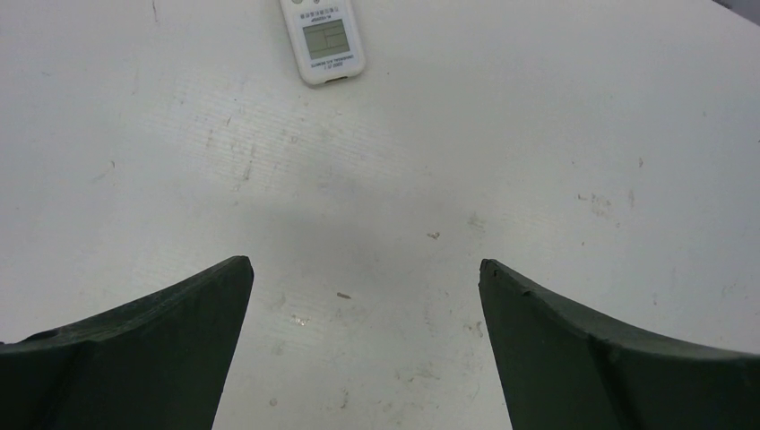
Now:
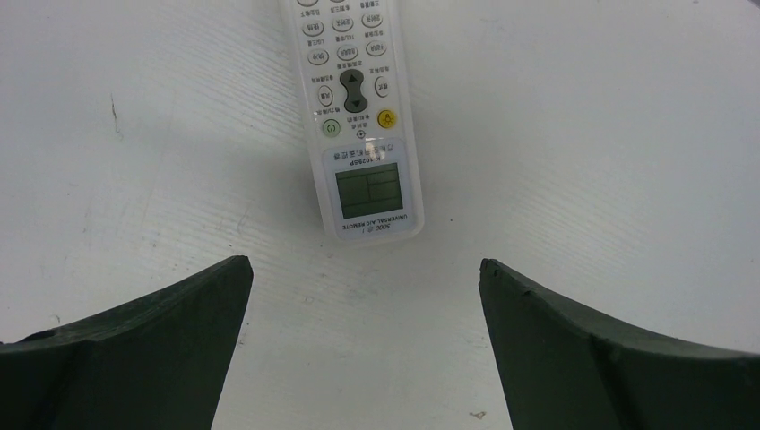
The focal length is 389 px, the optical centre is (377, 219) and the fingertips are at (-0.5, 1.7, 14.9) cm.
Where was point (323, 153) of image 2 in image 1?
[293, 14]
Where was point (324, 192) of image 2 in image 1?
[296, 39]
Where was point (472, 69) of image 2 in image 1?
out of view
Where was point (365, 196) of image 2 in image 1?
[324, 45]
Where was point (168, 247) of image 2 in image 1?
[191, 105]
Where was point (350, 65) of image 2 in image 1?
out of view
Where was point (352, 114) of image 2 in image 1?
out of view
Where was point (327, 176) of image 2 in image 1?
[297, 29]
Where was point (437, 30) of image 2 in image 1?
out of view
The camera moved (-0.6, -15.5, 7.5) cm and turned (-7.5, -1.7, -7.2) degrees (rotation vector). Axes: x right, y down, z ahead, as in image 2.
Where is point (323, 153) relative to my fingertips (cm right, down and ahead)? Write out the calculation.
In image 1: (293, 14)
Lens distortion: small
Corrected for the turn = (293, 14) rotated by (7.5, 1.7, 7.2) degrees = (330, -64)
Disparity in y = -64 - 153 = -217 px
Pixels from centre = -64 - 219 = -283 px
Depth = (focal length * move down - pixels from centre * move ahead) / disparity = (389 * (-15.5) - (-283) * 7.5) / (-217) = (-6029.5 - (-2122.5)) / (-217) = -3907 / (-217) = 18.0 cm
Right of the camera = (x - centre x) * depth / focal length = (323 - 377) * 18.0 / 389 = -2.5 cm
Down from the camera = (y - centre y) * depth / focal length = (153 - 219) * 18.0 / 389 = -3.1 cm
From the fingertips = (right, down, depth) - fingertips = (-2.5, -3.1, 18.0) - (-0.5, 1.7, 14.9) = (-2.0, -4.8, 3.1) cm
Between the fingers? no
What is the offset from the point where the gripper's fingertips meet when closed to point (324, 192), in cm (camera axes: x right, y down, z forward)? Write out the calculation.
In image 1: (296, 39)
Lens distortion: small
Corrected for the turn = (296, 39) rotated by (7.5, 1.7, 7.2) degrees = (330, -35)
Disparity in y = -35 - 192 = -227 px
Pixels from centre = -35 - 219 = -254 px
Depth = (focal length * move down - pixels from centre * move ahead) / disparity = (389 * (-15.5) - (-254) * 7.5) / (-227) = (-6029.5 - (-1905)) / (-227) = -4124.5 / (-227) = 18.2 cm
Right of the camera = (x - centre x) * depth / focal length = (324 - 377) * 18.2 / 389 = -2.5 cm
Down from the camera = (y - centre y) * depth / focal length = (192 - 219) * 18.2 / 389 = -1.3 cm
From the fingertips = (right, down, depth) - fingertips = (-2.5, -1.3, 18.2) - (-0.5, 1.7, 14.9) = (-2.0, -3.0, 3.3) cm
Between the fingers? no
